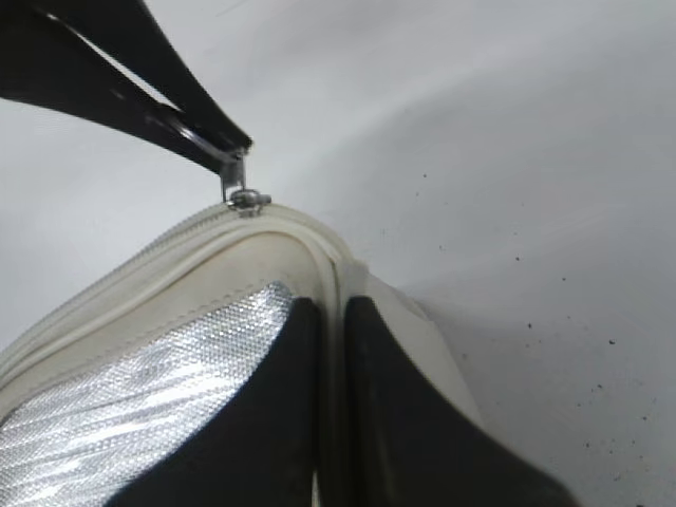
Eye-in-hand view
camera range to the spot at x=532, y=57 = 26.5 cm
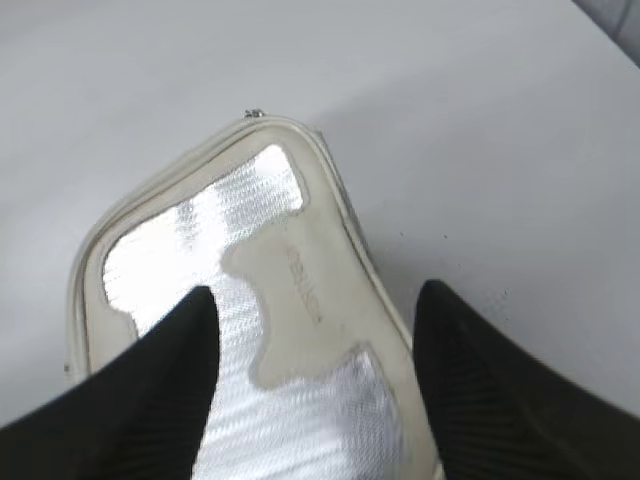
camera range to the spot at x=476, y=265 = 33.9 cm
